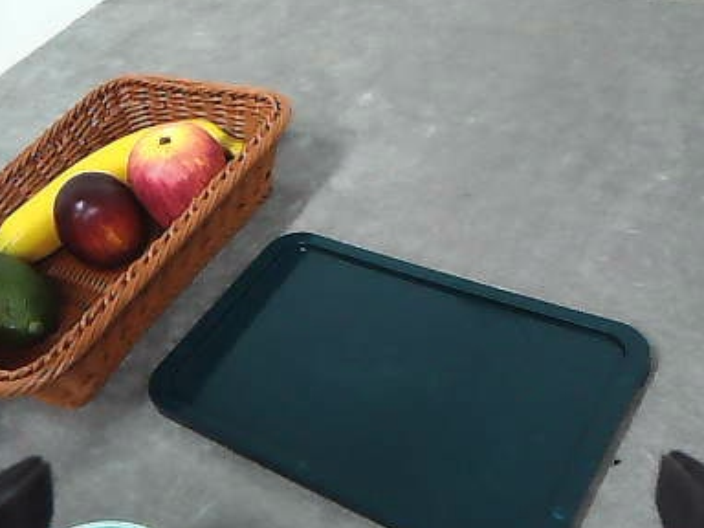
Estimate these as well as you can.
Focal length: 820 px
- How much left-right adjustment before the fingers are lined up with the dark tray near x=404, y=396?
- 2.8 cm right
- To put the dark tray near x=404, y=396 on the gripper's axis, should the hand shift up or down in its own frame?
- Down
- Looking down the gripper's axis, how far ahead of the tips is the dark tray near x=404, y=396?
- About 31.2 cm
